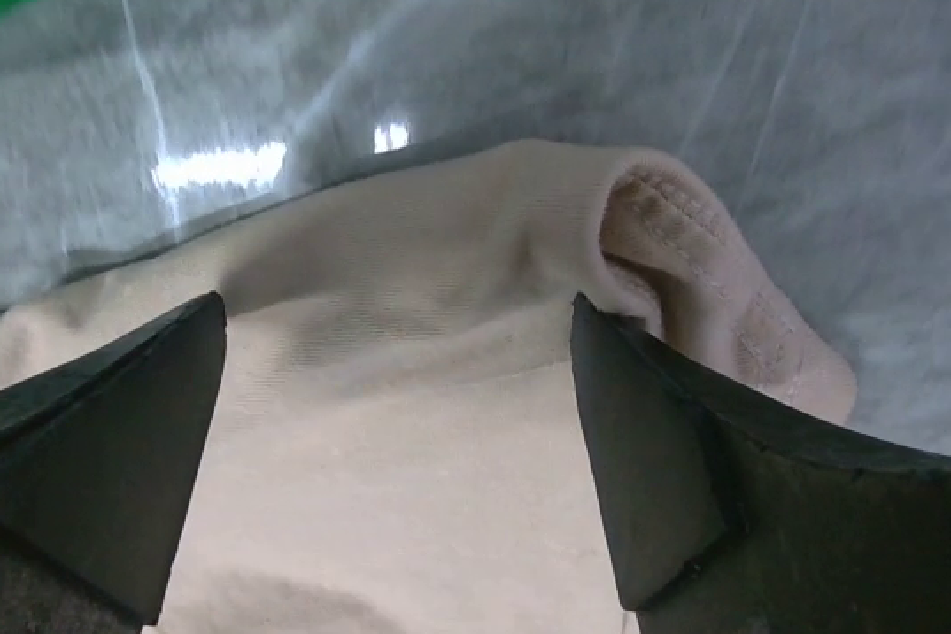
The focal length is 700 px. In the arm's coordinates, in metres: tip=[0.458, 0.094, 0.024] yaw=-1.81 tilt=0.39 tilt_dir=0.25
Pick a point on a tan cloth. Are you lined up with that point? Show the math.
Tan cloth: at (395, 494)
Going straight down, the gripper lands at: (395, 310)
Error right in the image ≈ -0.003 m
Error up in the image ≈ -0.071 m
Image right, in the arm's axes = (cos(yaw), sin(yaw)) = (cos(-1.81), sin(-1.81)) = (-0.237, -0.972)
Image up, in the arm's axes = (-sin(yaw), cos(yaw)) = (0.972, -0.237)
Move = error right · image right + error up · image up = -0.003 · (-0.237, -0.972) + (-0.071) · (0.972, -0.237) = (-0.068, 0.020) m
New position = tip + move = (0.458, 0.094) + (-0.068, 0.020) = (0.390, 0.114) m
Length of the move = √((-0.068)² + 0.020²) = 0.071 m
Lined up (within 0.02 m)? 0.071 ≥ 0.02, so no
